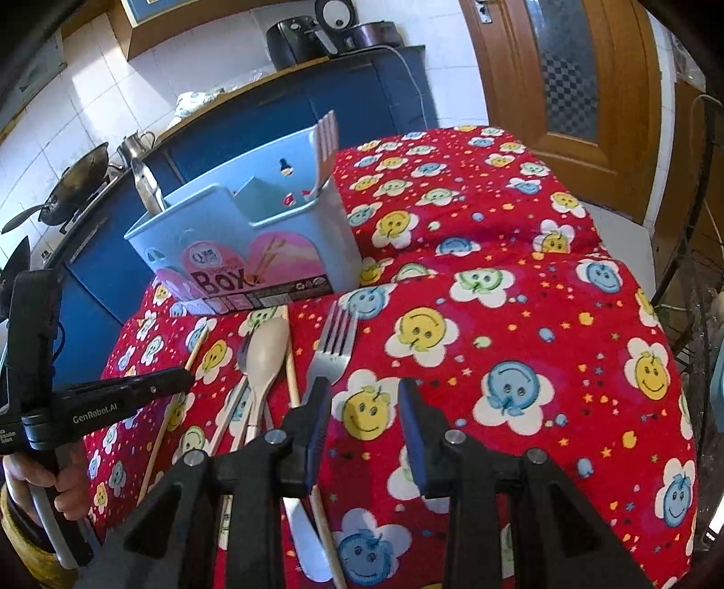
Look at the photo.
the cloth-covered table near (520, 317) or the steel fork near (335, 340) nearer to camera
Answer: the cloth-covered table
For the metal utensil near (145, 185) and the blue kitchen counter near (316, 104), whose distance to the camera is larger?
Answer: the blue kitchen counter
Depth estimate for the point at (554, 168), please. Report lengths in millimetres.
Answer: around 928 mm
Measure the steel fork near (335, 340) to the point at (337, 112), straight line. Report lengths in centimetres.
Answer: around 95 cm
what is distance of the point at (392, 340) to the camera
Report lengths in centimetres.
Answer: around 16 cm
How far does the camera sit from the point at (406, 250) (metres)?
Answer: around 0.23 m
